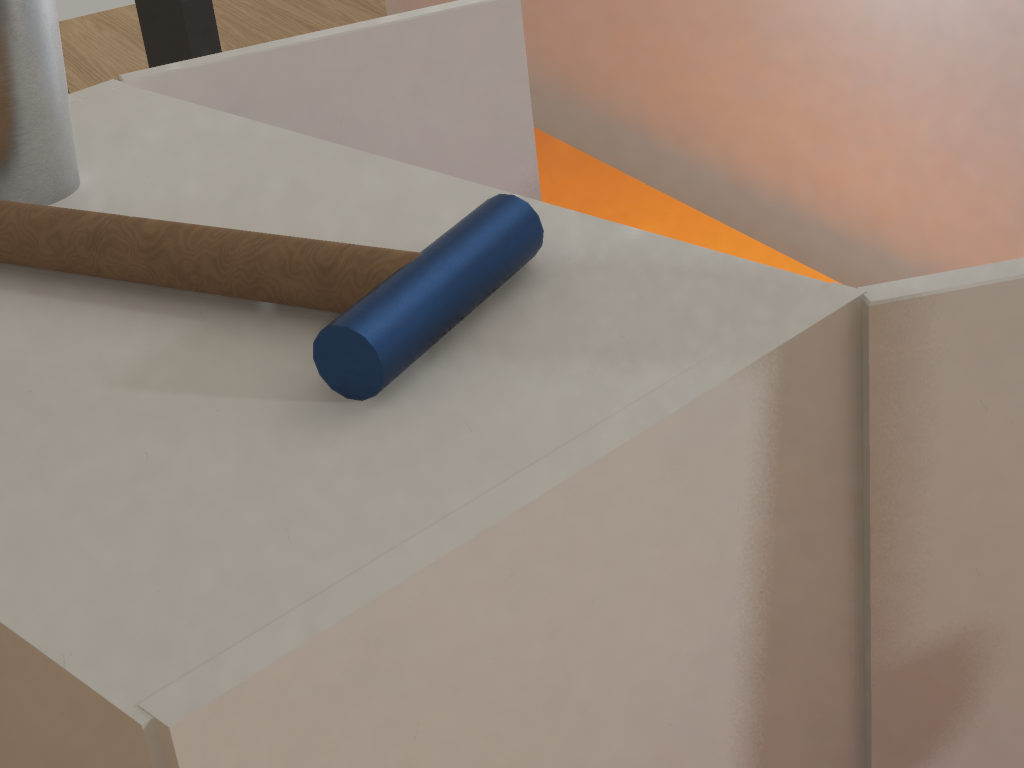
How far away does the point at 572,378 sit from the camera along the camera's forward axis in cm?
54.0

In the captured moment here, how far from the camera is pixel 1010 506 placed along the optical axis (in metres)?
0.614

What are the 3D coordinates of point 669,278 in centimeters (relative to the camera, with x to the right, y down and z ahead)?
(5.6, -3.7, 59.8)

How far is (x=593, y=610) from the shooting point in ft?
1.680

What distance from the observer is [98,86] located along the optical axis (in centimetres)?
87.3

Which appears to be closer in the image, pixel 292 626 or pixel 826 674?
pixel 292 626

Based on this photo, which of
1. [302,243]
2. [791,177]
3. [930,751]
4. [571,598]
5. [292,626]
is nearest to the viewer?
[292,626]

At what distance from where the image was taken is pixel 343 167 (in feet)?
2.399

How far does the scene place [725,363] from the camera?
0.537 m

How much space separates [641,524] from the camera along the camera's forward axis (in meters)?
0.517

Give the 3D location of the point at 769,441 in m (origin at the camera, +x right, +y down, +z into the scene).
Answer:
(0.084, 0.019, 0.555)

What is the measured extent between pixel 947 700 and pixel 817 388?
16.0 cm

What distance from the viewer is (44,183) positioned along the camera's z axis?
723 mm

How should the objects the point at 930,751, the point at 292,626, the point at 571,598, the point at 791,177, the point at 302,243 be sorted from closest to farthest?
1. the point at 292,626
2. the point at 571,598
3. the point at 302,243
4. the point at 930,751
5. the point at 791,177

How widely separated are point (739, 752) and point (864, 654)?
2.95 inches

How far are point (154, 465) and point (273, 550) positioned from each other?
6.9 centimetres

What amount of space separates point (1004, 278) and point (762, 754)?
7.42 inches

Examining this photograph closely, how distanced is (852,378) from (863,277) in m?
0.733

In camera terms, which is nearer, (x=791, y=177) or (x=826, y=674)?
(x=826, y=674)

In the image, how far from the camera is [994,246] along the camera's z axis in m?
1.149

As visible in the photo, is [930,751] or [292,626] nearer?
[292,626]

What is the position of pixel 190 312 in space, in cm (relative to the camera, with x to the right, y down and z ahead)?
(-11.7, -2.6, 61.5)

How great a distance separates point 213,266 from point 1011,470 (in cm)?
29.5
